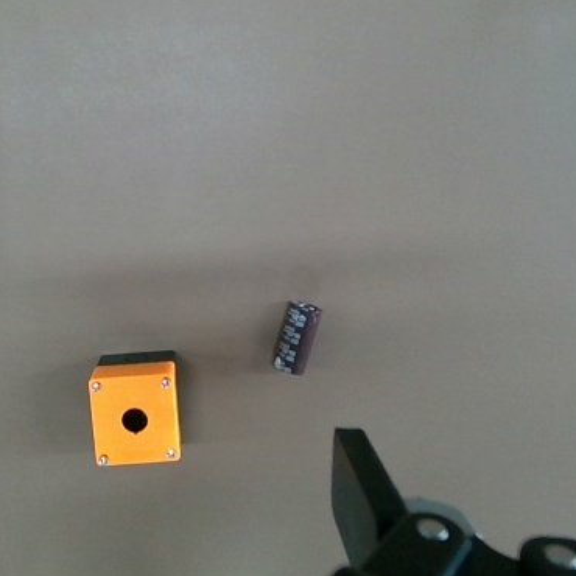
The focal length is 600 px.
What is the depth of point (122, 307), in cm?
56.1
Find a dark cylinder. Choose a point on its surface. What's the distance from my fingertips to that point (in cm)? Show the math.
Where the fingertips would meet: at (162, 442), depth ≈ 16.4 cm
Dark cylinder: at (298, 337), depth ≈ 53.9 cm
Ahead = object depth − fingertip depth = 53.9 − 16.4 = 37.5 cm
Right of the fingertips ≈ 9.7 cm
Down from the fingertips ≈ 4.2 cm
Total distance = √(ahead² + right² + down²) = √(37.5² + 9.7² + 4.2²) = 39.0 cm
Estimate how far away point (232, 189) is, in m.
0.549
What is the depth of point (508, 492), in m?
0.593
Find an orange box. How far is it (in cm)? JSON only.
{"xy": [136, 417], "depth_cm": 52.1}
